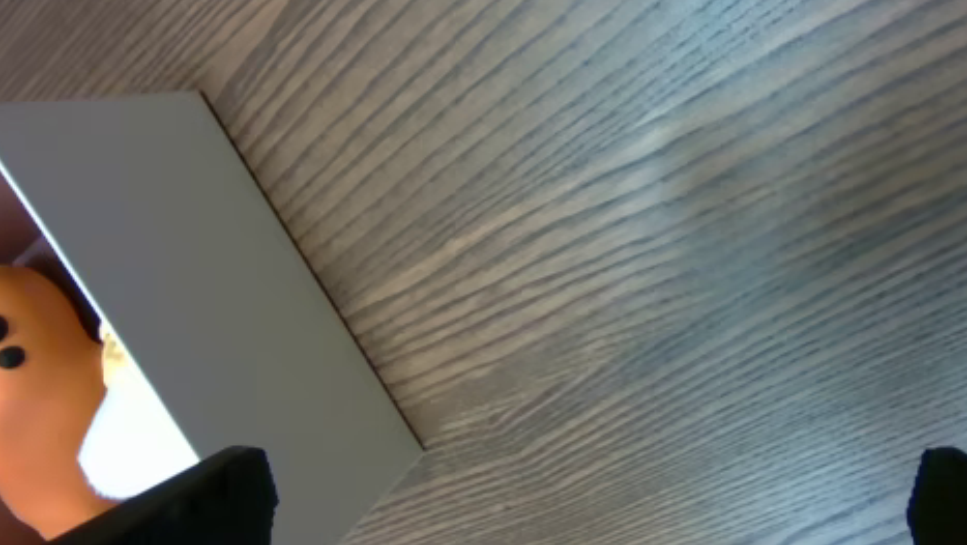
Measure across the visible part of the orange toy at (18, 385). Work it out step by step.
Physical size ≈ 11.2 cm
Edge pixels: (18, 268), (18, 517)
Apparent size = 517 - 268 = 249 px
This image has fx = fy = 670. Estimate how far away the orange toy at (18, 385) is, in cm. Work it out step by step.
Distance from the camera = focal length × physical size / apparent size = 670 × 11.2 / 249 = 30.1 cm
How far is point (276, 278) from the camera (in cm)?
28.9
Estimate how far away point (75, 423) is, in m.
0.31
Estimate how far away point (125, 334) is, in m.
0.23
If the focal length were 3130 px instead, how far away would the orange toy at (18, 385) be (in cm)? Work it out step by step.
Distance from the camera = focal length × physical size / apparent size = 3130 × 11.2 / 249 = 140.8 cm
